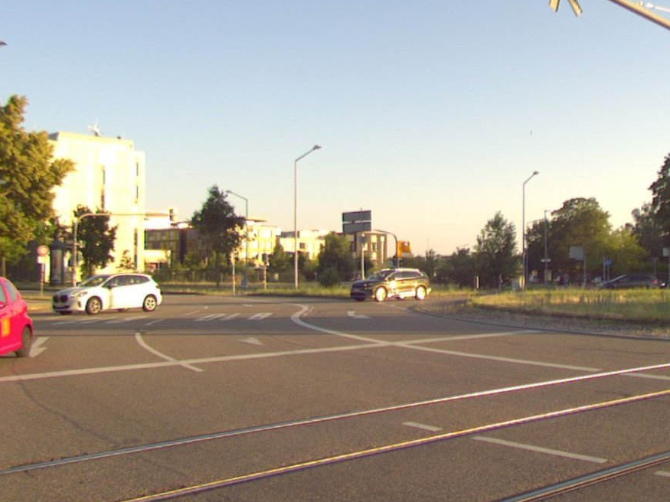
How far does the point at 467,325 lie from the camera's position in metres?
18.8

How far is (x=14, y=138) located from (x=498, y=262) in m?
49.4

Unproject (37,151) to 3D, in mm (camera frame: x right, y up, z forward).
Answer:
(-13286, 4330, 35932)

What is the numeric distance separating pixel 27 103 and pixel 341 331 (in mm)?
23194

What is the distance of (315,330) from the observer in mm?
18572

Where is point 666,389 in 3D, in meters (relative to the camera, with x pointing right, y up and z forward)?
(3.89, -1.58, 8.60)

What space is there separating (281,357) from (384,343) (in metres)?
2.63

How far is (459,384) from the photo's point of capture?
9.35 meters

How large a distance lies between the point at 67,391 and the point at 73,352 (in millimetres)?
4859

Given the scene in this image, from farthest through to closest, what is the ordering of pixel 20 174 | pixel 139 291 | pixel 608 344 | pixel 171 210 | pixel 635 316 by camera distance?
pixel 171 210 → pixel 20 174 → pixel 139 291 → pixel 635 316 → pixel 608 344

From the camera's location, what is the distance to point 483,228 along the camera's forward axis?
75449 millimetres

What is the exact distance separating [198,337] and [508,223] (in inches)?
2410

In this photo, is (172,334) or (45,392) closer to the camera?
(45,392)

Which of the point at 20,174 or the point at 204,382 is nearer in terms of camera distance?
the point at 204,382

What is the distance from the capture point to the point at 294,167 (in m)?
56.2

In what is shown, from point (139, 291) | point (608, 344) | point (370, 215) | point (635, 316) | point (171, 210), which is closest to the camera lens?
point (608, 344)

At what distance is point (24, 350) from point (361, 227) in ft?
99.4

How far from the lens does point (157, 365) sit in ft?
40.1

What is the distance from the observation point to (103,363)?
12.8 metres

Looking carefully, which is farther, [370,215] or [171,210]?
[171,210]

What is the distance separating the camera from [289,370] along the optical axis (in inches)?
439

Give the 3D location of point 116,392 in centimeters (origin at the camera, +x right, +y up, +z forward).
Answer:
(-266, -169, 970)

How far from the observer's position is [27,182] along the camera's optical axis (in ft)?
117
